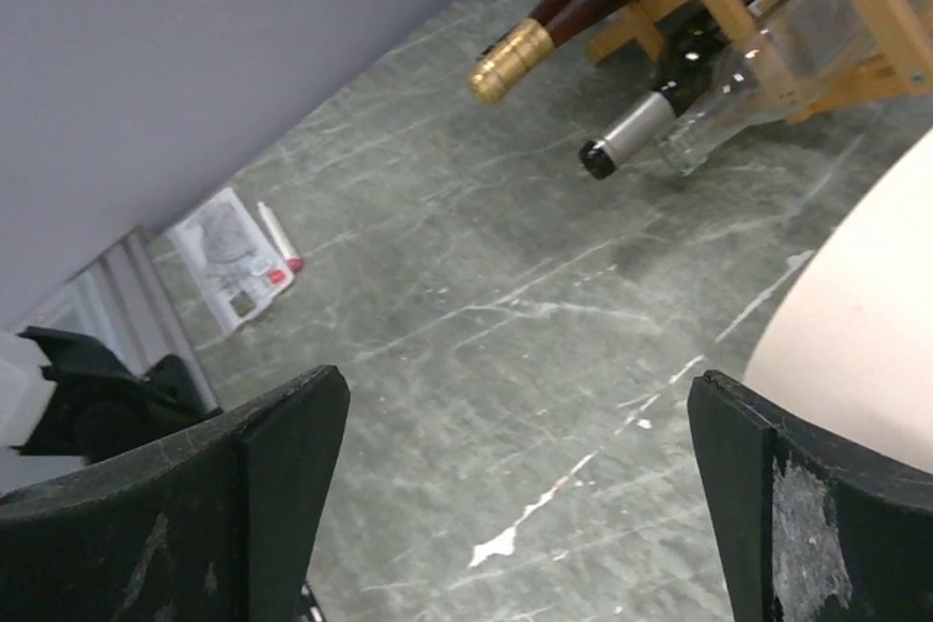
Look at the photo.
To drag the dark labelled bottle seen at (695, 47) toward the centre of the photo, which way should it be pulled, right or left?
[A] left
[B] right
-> [A]
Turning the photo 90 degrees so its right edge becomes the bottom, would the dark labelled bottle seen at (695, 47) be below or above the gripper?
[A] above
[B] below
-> [B]
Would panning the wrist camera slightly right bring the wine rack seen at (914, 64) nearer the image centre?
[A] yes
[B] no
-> [A]
